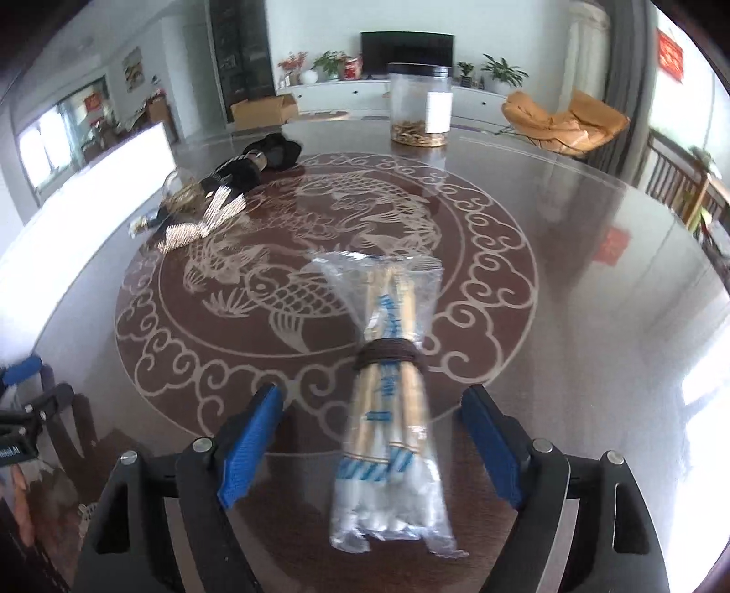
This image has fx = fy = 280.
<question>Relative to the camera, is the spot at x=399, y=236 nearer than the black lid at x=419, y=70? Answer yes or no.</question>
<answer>Yes.</answer>
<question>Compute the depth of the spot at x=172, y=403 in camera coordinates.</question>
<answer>About 12.3 cm.</answer>
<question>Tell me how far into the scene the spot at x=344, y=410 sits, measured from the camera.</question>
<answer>About 12.4 cm.</answer>
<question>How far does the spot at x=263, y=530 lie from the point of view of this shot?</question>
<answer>About 8.6 cm.</answer>
